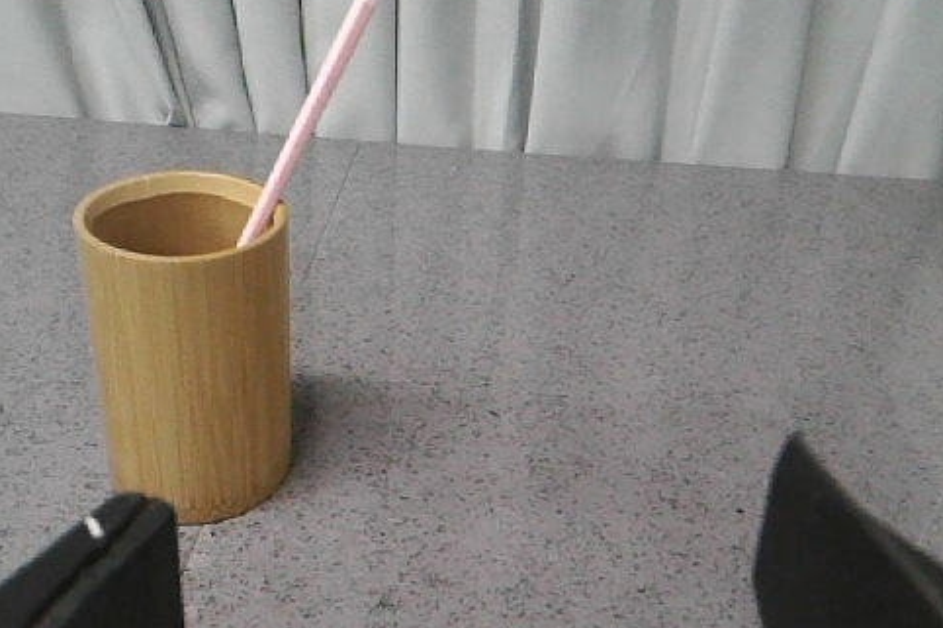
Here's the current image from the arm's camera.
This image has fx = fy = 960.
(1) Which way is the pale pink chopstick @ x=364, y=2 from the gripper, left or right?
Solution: Left
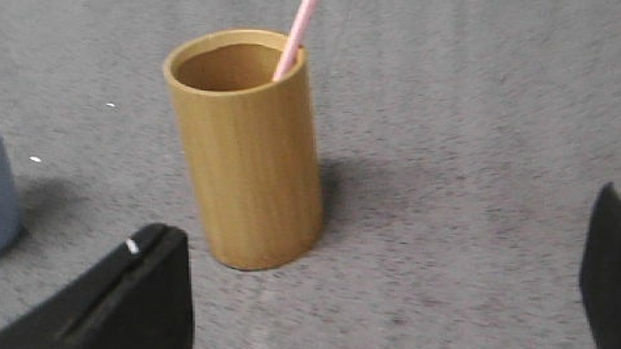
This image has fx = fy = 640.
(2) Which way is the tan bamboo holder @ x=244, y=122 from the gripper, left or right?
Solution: Left
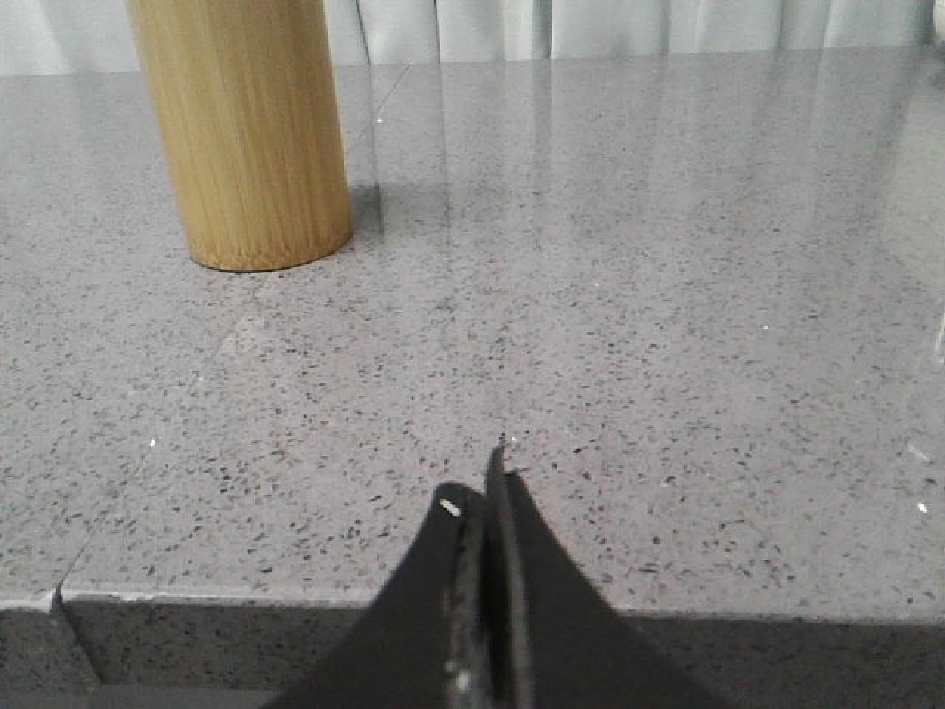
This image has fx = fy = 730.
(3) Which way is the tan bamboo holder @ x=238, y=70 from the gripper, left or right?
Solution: Left
